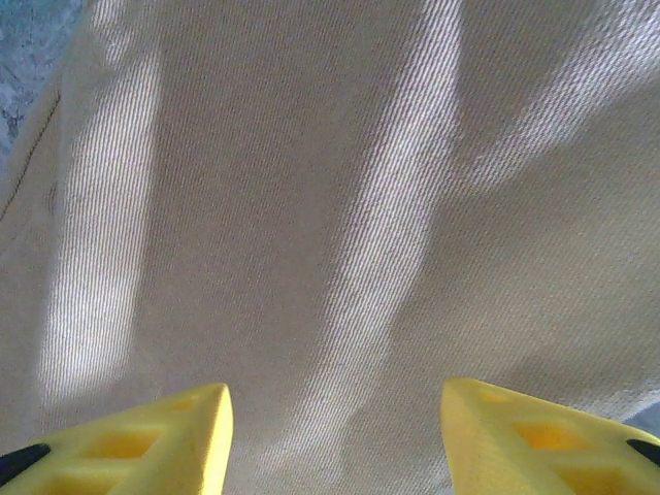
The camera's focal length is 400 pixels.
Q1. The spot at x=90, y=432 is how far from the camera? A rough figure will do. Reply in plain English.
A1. The z-distance from the camera to the spot at x=90, y=432 is 7 centimeters.

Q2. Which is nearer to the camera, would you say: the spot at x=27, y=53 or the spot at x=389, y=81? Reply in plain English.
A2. For the spot at x=27, y=53 versus the spot at x=389, y=81, closer to the camera is the spot at x=389, y=81.

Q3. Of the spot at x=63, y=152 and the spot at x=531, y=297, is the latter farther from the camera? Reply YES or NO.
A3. NO

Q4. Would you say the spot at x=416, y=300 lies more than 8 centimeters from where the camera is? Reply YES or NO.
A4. YES

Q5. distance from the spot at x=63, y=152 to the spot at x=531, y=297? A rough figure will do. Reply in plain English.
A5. The spot at x=531, y=297 lies at a distance from the spot at x=63, y=152 of about 19 centimeters.

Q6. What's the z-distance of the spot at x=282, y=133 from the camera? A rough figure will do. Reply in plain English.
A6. The distance from the camera to the spot at x=282, y=133 comes out to 14 centimeters.

